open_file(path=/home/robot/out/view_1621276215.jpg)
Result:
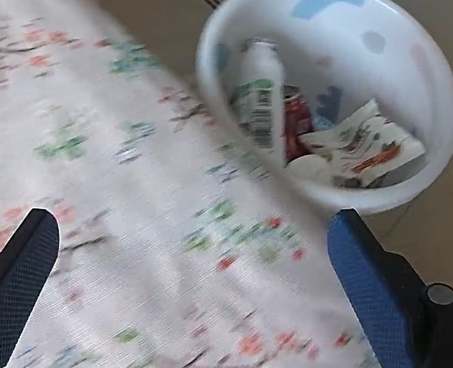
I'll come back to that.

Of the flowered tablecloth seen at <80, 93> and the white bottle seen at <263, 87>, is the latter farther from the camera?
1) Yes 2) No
1)

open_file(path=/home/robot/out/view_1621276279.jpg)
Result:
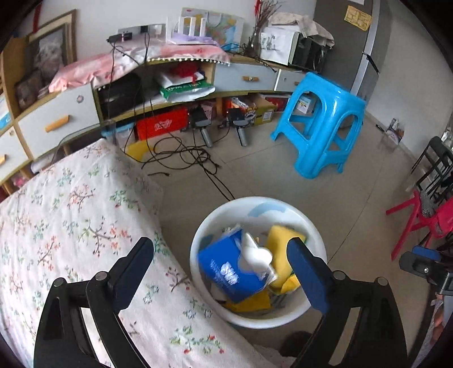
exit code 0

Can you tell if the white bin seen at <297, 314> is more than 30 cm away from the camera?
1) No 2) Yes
1)

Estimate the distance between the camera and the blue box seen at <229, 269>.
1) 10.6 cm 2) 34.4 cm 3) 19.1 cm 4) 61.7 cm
3)

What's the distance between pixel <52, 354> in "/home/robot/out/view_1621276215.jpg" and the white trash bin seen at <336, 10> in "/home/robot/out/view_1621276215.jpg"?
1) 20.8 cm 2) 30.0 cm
2)

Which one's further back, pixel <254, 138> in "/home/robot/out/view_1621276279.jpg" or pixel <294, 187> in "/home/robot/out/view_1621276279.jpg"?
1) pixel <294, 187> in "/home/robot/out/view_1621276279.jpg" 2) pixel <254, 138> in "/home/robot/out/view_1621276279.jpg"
2)

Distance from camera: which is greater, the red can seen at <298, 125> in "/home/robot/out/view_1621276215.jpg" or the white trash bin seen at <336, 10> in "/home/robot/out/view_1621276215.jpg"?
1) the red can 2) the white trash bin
1)

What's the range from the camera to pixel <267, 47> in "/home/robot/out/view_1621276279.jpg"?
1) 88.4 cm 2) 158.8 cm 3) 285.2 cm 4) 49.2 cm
1)

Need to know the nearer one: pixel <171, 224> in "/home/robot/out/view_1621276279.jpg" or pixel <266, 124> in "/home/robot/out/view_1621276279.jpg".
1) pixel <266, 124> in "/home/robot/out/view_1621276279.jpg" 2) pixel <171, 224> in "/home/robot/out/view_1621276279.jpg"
2)

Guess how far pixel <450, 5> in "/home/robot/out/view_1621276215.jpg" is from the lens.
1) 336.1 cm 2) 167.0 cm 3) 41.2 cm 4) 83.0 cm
4)

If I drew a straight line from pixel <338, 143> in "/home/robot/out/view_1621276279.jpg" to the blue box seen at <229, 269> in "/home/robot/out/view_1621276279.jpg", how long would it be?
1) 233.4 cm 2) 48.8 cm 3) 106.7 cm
3)

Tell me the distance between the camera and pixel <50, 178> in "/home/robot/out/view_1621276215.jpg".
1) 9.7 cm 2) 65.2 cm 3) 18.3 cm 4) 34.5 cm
3)

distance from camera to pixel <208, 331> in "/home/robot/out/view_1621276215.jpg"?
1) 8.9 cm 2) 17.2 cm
2)

